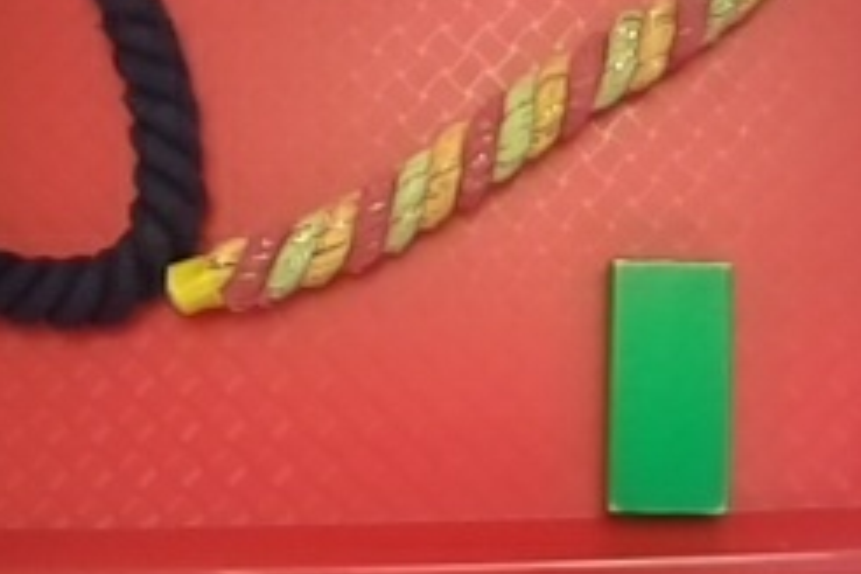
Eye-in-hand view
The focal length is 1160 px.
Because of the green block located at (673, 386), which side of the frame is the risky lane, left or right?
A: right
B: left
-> A
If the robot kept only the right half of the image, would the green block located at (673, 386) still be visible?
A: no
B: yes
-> B
